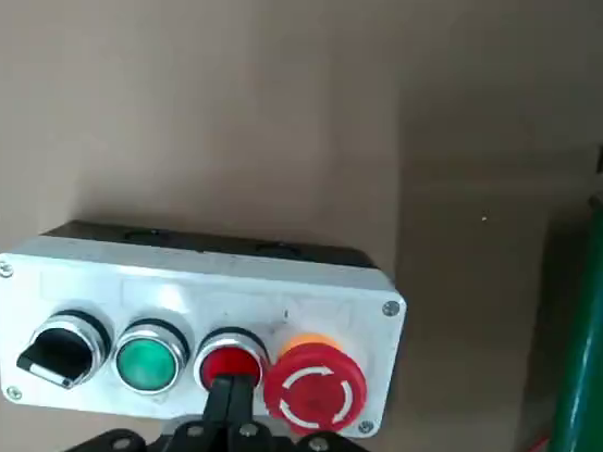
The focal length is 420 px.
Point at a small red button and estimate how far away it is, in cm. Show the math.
Position in the image: (231, 361)
Edges: (202, 368), (258, 364)
Size in pixels = √((258 - 202)² + (368 - 364)²) = 56 px
Physical size ≈ 2.2 cm
Distance from the camera = focal length · physical size / size in pixels = 420 · 2.2 / 56 = 16.5 cm
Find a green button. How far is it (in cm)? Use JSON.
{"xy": [146, 361], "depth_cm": 16.5}
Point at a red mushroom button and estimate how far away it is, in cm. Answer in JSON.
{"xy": [315, 387], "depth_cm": 15.7}
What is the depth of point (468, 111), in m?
0.211
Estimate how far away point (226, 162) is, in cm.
21.9
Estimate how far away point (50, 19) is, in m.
0.201
